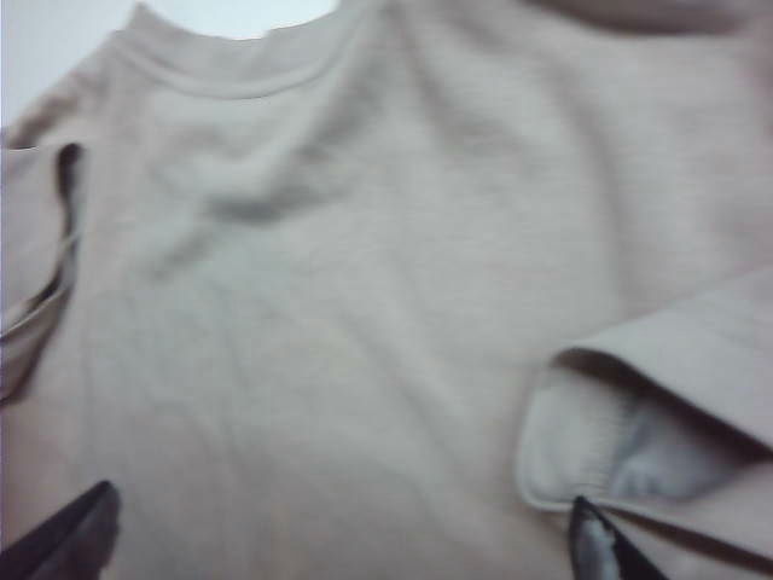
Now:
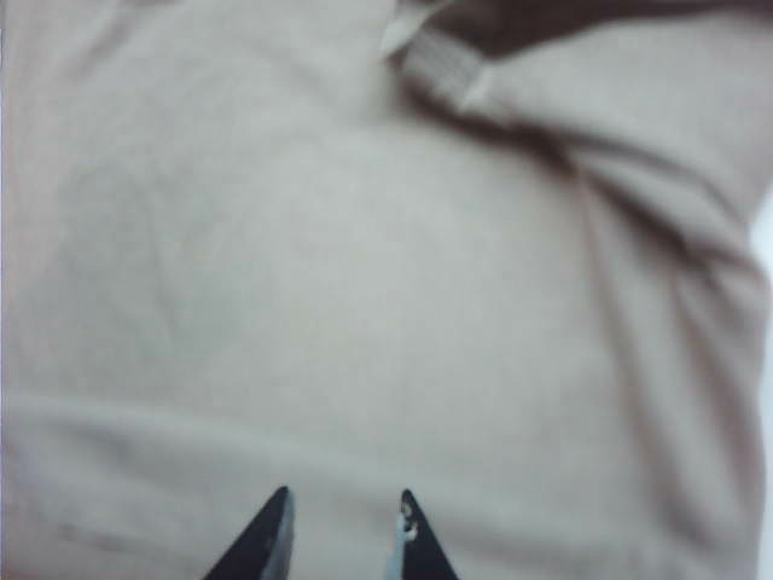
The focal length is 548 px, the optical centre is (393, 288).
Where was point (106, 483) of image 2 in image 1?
out of view
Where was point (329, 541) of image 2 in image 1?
out of view
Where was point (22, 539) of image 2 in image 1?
out of view
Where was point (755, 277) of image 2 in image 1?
out of view
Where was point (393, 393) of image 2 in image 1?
out of view
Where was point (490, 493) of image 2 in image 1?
out of view
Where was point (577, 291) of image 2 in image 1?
out of view
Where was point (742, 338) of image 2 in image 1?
out of view
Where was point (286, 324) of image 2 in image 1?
out of view
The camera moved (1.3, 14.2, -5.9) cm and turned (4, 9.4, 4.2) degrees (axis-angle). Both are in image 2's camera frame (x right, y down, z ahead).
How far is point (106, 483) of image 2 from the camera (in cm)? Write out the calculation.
Match in image 1: out of view, so can't triangulate
Depth ≈ 26.6 cm
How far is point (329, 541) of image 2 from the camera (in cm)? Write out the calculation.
Match in image 1: out of view, so can't triangulate
Depth ≈ 21.2 cm
